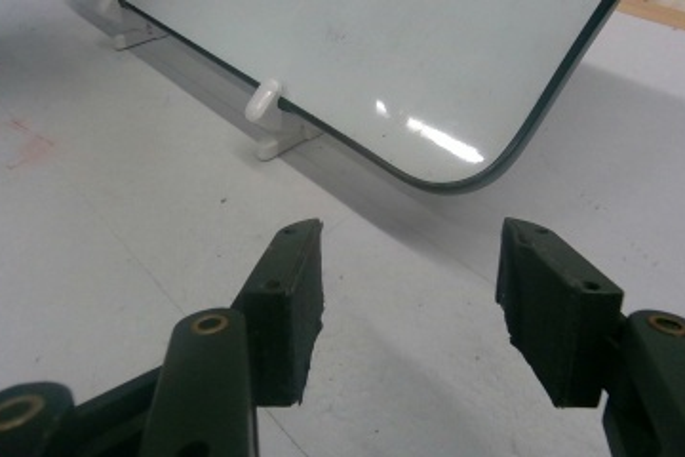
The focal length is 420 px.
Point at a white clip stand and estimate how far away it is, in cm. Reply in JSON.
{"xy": [290, 130], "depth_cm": 21.0}
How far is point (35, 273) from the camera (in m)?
0.168
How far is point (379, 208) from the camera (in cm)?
19.3
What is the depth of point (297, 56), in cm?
19.4
